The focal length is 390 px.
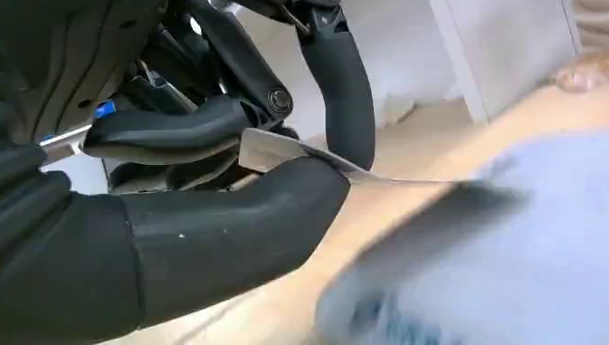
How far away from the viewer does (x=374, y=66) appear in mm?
630

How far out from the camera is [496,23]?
0.36 m

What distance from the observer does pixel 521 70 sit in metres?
0.37

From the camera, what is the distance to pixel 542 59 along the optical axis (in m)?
0.39

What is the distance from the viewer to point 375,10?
0.59m

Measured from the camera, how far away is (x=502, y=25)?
36.3 cm

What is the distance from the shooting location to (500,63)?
1.178 feet

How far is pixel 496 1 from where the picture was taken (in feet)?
1.18
